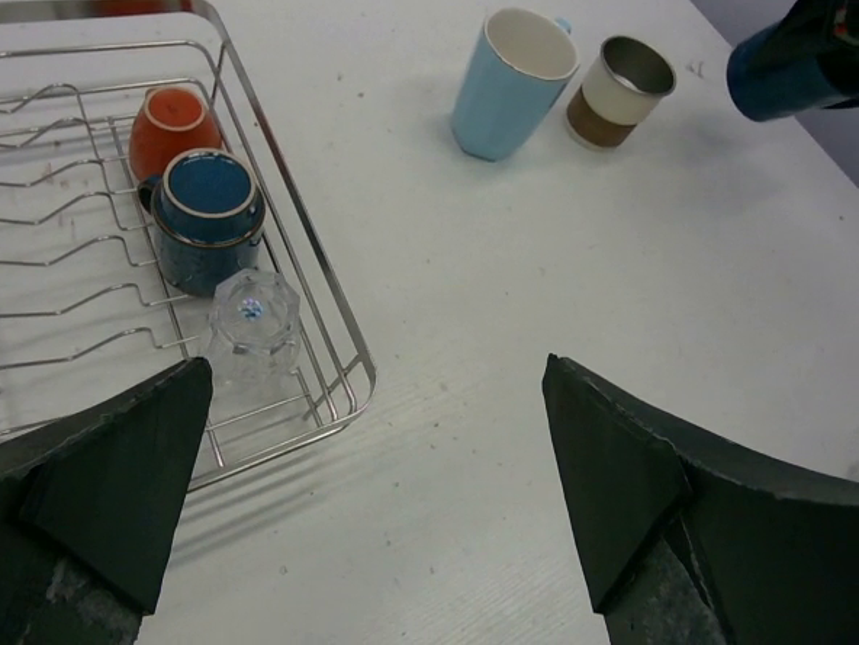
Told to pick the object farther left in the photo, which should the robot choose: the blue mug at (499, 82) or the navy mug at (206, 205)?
the navy mug
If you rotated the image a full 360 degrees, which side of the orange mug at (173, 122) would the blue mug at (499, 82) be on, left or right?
right
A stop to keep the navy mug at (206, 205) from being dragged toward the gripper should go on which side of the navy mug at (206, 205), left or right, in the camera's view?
right
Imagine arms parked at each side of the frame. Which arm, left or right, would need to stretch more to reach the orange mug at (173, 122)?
right
